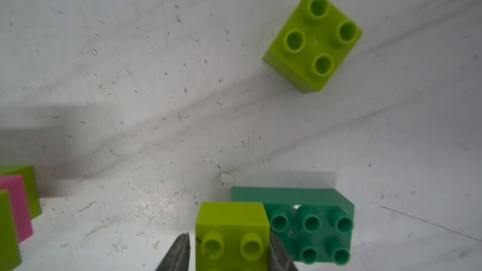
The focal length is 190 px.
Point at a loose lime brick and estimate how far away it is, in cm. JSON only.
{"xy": [312, 40], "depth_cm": 8.8}
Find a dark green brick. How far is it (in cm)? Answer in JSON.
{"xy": [310, 224], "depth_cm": 9.7}
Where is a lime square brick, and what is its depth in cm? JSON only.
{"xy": [231, 248], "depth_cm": 8.0}
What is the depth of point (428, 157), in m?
0.11
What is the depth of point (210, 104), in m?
0.11
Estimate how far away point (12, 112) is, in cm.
11.5
